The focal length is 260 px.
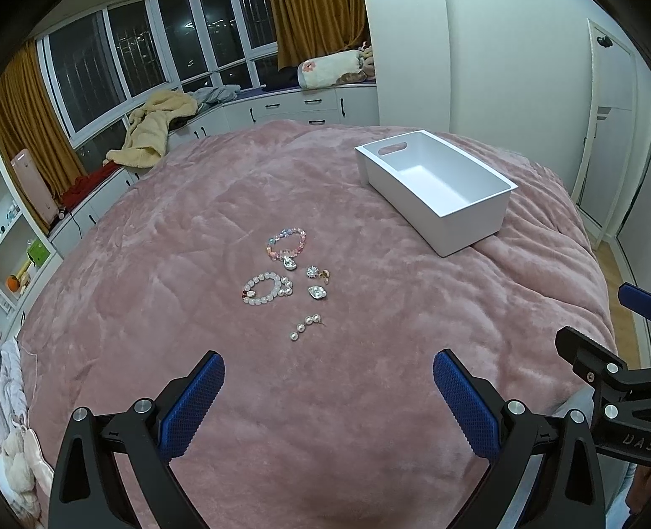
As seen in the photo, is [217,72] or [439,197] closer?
[439,197]

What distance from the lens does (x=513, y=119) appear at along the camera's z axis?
928mm

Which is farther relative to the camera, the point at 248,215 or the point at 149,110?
the point at 149,110

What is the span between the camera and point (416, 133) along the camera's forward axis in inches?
20.52

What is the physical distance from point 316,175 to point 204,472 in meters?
0.636

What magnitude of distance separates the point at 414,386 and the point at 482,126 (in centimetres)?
140.7

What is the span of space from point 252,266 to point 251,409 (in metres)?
0.243

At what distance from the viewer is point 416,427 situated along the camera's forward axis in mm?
232

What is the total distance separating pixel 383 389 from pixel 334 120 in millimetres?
1799

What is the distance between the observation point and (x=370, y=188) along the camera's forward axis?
1.859ft

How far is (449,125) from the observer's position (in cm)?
111.6

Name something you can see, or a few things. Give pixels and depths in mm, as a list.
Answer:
- pink bed (197, 226): 521 mm

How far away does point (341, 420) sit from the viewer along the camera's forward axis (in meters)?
0.259

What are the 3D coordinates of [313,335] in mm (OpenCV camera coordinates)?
(-17, 97, 342)

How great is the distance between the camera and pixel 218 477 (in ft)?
0.717

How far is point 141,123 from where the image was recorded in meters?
1.447

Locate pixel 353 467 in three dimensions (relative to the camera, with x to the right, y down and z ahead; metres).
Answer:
(0.031, 0.222, 0.216)

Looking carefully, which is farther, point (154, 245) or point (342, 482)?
point (154, 245)
